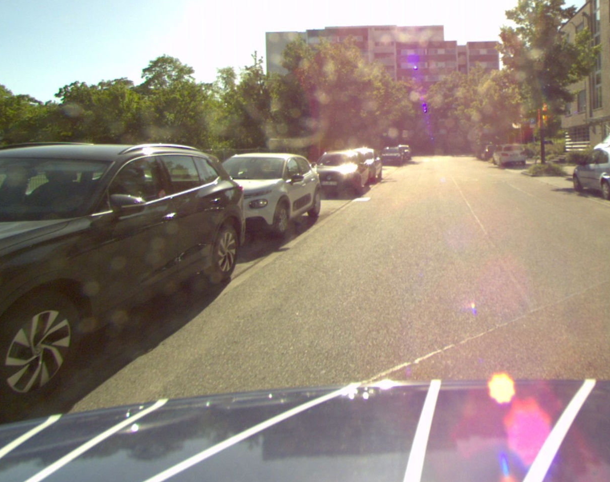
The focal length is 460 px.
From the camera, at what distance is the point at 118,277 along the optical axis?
427cm

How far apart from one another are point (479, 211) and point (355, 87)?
21.6 meters

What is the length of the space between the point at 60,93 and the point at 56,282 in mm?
64805

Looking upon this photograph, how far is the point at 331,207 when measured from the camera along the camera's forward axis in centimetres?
1346

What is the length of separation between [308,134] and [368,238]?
836 inches

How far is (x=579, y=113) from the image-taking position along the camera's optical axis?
33.3 m

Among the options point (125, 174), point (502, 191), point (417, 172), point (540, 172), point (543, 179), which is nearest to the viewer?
point (125, 174)

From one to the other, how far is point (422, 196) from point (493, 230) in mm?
6388

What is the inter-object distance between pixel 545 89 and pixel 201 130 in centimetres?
3994

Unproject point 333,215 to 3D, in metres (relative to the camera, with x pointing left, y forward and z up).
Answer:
(-0.79, 11.97, 0.63)

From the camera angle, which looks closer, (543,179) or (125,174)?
(125,174)

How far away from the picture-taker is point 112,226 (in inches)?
160

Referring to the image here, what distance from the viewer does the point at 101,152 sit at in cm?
5646

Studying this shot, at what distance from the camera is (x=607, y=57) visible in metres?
26.5

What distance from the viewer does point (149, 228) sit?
4.69 metres

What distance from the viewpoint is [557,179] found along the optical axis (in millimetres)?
17569

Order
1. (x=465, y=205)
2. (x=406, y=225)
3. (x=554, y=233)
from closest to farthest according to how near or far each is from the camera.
(x=554, y=233), (x=406, y=225), (x=465, y=205)

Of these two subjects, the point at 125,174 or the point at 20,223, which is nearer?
the point at 125,174

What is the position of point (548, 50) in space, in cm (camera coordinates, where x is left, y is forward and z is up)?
(-1068, 1736, 830)

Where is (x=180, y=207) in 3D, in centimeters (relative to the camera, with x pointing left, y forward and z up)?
(120, 532, 38)

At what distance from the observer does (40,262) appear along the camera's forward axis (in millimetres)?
3611

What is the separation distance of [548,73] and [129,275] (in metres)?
20.1

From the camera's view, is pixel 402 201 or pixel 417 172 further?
pixel 417 172
